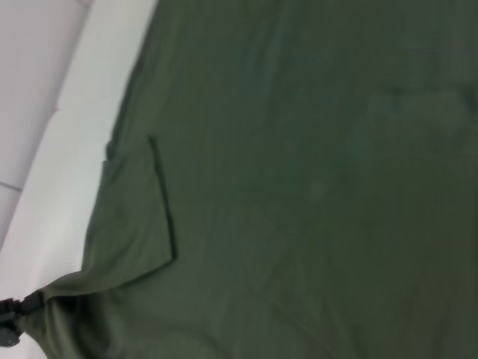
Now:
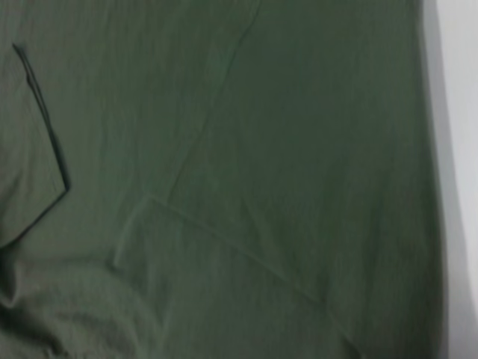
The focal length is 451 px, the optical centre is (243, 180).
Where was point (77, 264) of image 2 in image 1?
[171, 325]
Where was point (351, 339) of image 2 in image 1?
out of view
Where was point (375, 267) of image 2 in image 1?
out of view
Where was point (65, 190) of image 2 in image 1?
[172, 259]
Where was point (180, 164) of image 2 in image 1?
[272, 260]
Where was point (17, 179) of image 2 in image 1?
[131, 243]
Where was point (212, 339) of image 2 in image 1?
out of view
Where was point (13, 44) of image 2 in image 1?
[148, 135]
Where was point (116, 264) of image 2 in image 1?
[205, 331]
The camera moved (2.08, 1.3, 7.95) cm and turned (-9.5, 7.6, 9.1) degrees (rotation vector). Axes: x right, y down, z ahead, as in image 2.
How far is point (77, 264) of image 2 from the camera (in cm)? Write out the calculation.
Same point in image 1: (171, 325)
Lens distortion: small
With the camera's turn undone = (171, 325) rotated by (9.5, -7.6, -9.1) degrees = (130, 263)
Shift in x = 130 - 77 = 53 px
Pixels from centre = 130 - 243 = -113 px
Depth = (focal length × move right - pixels from centre × move ahead) / shift = (451 × 2.08 - (-113) × 7.95) / 53 = (938.08 - (-898.35)) / 53 = 1836.43 / 53 = 34.6 cm
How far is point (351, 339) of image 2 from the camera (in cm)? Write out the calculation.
Same point in image 1: out of view, so can't triangulate
Estimated depth ≈ 21.0 cm
